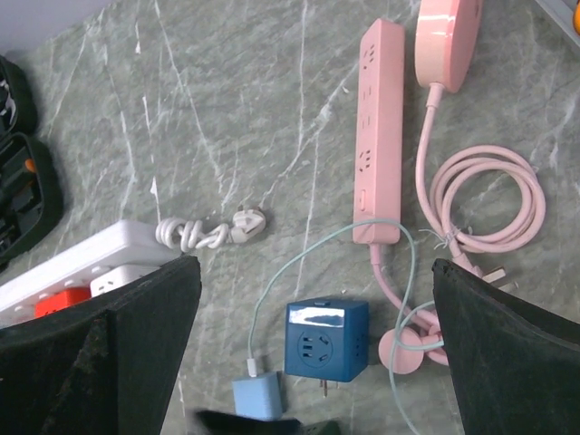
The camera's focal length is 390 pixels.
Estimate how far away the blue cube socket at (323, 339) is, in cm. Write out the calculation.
Real size: about 7.2 cm
Edges: (286, 338), (367, 341)
Apparent size = sqrt((367 - 286)^2 + (341 - 338)^2) = 81 px
Distance from the camera = focal length * real size / apparent size = 390 * 7.2 / 81 = 34.7 cm
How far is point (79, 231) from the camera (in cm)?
52.0
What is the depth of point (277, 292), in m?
0.406
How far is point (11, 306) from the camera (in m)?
0.435
